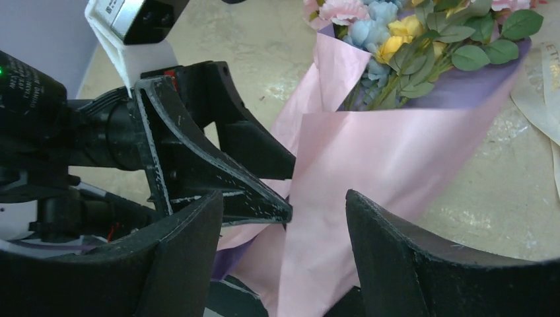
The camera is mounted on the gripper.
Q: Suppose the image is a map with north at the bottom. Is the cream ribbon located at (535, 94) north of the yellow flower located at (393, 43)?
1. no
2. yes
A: 2
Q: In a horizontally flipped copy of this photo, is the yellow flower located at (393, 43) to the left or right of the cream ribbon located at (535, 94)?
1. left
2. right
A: 2
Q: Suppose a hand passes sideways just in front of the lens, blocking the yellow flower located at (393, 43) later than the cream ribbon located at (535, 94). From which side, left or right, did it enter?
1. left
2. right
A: 2
